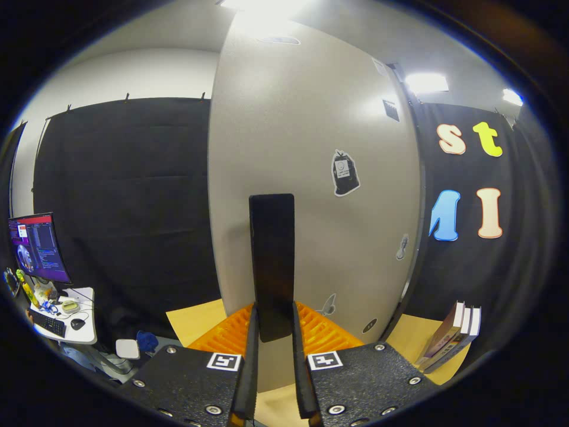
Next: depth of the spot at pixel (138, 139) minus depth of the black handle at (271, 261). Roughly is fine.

46 cm.

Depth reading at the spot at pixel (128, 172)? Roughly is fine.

59 cm.

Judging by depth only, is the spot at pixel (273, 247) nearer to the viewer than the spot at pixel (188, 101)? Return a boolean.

True

